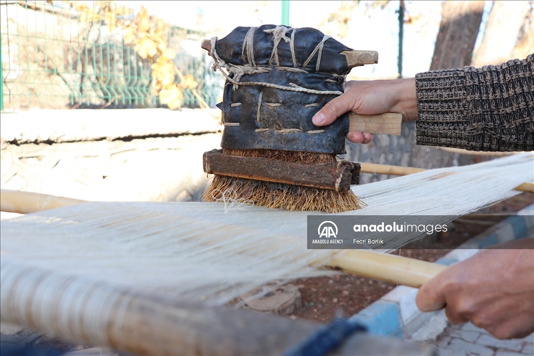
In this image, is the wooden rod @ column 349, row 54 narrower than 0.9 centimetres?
No
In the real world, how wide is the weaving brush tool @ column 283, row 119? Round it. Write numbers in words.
Twenty-three centimetres
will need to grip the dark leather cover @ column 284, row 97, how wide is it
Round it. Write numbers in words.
Seventeen centimetres
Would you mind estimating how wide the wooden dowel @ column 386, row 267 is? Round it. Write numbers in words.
Three centimetres
